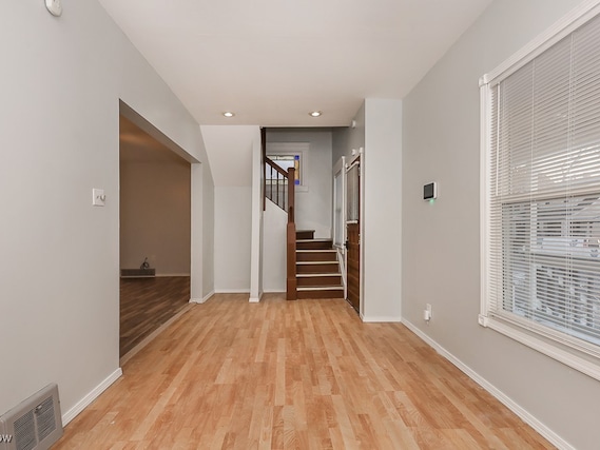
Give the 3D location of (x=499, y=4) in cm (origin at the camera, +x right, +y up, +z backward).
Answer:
(130, 144, -232)

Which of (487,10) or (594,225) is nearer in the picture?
(594,225)

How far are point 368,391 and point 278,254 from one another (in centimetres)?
389

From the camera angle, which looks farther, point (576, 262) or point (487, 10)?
point (487, 10)

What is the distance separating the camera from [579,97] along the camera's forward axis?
173 centimetres

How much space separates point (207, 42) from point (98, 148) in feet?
4.08

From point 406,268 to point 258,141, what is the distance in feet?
9.29

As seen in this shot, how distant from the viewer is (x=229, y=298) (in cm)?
562

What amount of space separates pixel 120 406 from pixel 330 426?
1.31 meters

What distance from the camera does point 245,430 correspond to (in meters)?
1.91

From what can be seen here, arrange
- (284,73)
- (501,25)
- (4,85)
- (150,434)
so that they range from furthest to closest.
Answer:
(284,73) > (501,25) > (150,434) > (4,85)

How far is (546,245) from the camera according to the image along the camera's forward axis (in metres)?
1.95

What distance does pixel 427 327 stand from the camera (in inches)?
136

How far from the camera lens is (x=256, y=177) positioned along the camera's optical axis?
534 cm

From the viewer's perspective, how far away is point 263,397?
2287mm

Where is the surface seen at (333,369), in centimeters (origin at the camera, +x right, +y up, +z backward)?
(26, -114, -277)

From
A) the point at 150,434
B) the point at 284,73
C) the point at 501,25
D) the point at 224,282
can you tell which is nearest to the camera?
the point at 150,434

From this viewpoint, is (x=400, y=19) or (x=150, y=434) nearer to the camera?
(x=150, y=434)

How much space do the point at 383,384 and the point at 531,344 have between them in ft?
3.26

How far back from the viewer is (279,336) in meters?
3.63

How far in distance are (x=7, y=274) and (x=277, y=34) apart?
2.36m

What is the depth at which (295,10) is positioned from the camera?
2.40m

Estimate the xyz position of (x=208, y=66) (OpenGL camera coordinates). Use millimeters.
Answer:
(-862, 1480, -3252)
